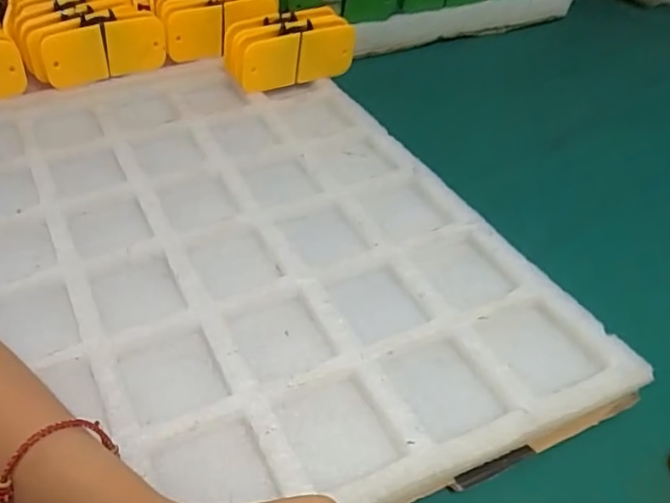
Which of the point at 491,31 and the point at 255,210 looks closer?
the point at 255,210

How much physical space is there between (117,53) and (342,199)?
27.1 centimetres

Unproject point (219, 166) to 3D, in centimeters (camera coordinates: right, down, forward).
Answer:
(-9.4, -6.7, 44.8)

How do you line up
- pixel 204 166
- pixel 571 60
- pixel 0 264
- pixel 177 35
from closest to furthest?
pixel 0 264
pixel 204 166
pixel 177 35
pixel 571 60

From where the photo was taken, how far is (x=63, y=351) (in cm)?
29.9

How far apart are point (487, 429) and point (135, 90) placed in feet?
1.354

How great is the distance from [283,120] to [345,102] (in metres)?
0.058

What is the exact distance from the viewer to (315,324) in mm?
349

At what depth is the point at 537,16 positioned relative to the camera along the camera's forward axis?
74.8 centimetres

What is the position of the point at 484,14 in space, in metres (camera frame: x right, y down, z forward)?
(0.163, -0.267, 0.716)

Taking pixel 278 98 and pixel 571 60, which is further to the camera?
pixel 571 60

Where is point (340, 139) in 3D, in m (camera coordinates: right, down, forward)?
(0.000, -0.092, 0.490)

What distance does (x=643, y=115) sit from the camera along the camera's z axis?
2.039ft

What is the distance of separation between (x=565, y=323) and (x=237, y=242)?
8.32 inches

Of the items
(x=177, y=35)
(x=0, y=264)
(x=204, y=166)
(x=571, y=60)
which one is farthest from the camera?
(x=571, y=60)

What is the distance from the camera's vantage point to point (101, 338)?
1.005 ft

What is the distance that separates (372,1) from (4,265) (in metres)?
0.475

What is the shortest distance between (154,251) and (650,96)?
539 millimetres

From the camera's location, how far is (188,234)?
383 millimetres

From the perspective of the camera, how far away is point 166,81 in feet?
1.723

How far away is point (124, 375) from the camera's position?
0.994 feet

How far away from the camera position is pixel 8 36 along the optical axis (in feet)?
1.523
